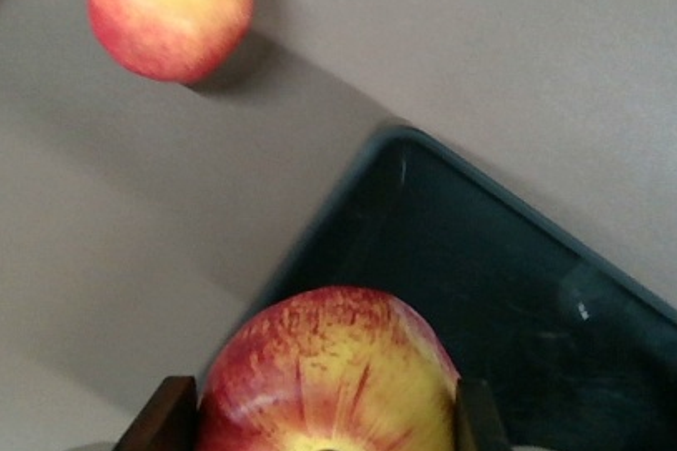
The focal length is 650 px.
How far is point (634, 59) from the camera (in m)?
0.347
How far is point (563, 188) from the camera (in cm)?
36.7
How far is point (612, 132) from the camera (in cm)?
35.8
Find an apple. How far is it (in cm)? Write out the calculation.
Location: (323, 436)
Edge pixels: (200, 431), (453, 431)
Size in the image = 453 − 200 = 253 px
Physical size ≈ 5.7 cm
Depth = focal length × physical size ÷ size in the image = 650 × 5.7 ÷ 253 = 14.6 cm
